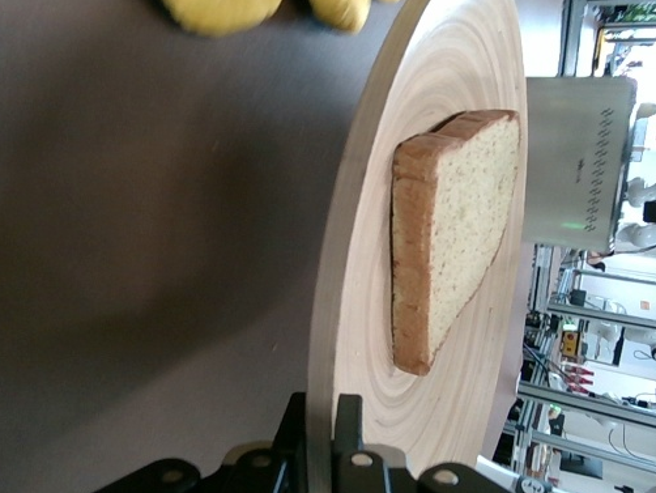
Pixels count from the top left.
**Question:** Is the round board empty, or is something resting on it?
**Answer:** Something is resting on it

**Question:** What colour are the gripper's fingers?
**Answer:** Black

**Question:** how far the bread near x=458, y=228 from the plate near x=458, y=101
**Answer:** Just about 64 mm.

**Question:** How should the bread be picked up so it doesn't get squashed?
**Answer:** Gently, with a light grip

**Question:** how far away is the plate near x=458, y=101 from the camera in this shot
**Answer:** Close to 238 mm.

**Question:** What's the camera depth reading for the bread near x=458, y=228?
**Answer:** Looks like 220 mm.

